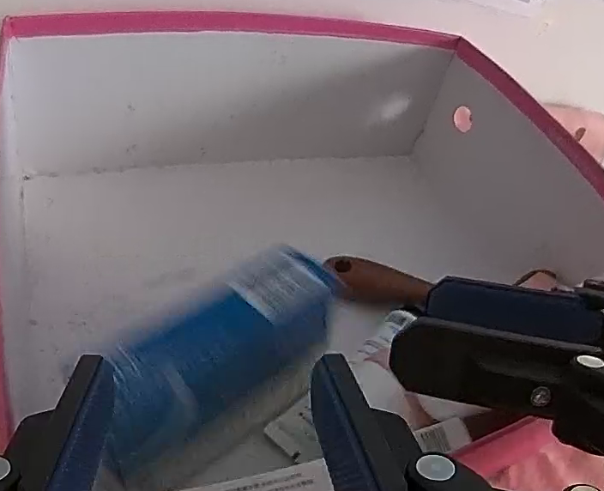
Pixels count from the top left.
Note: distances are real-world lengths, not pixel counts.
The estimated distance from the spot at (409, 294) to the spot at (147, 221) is 15.0 centimeters.
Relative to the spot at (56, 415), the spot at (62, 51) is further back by 14.4 centimeters.
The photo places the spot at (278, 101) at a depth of 31.9 centimeters.
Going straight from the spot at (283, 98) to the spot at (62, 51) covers 13.8 centimeters.
